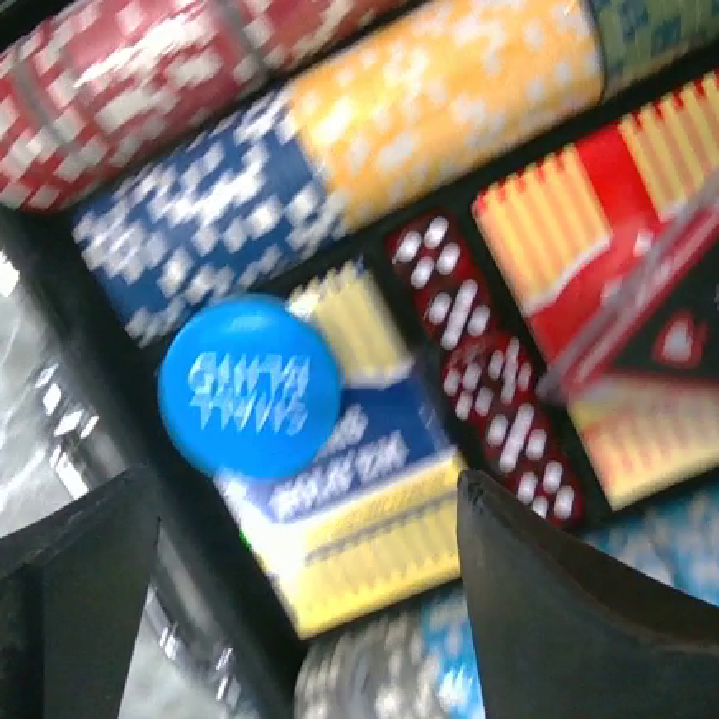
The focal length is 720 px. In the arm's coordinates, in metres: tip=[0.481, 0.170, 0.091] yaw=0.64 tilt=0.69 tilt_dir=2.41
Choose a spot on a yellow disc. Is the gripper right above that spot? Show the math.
Yellow disc: pixel (465, 78)
Spot straight below the gripper: (342, 424)
Error right in the picture ≈ 0.031 m
Error up in the picture ≈ 0.085 m
Picture right, in the arm's axes = (cos(yaw), sin(yaw)) = (cos(0.64), sin(0.64)) = (0.802, 0.597)
Picture up, in the arm's axes = (-sin(yaw), cos(yaw)) = (-0.597, 0.802)
Move = error right × picture right + error up × picture up = 0.031 × (0.802, 0.597) + 0.085 × (-0.597, 0.802) = (-0.026, 0.087) m
New position = tip + move = (0.481, 0.170) + (-0.026, 0.087) = (0.455, 0.257) m
Distance to move = √((-0.026)² + 0.087²) = 0.091 m
Lined up (within 0.02 m)? 0.091 ≥ 0.02, so no
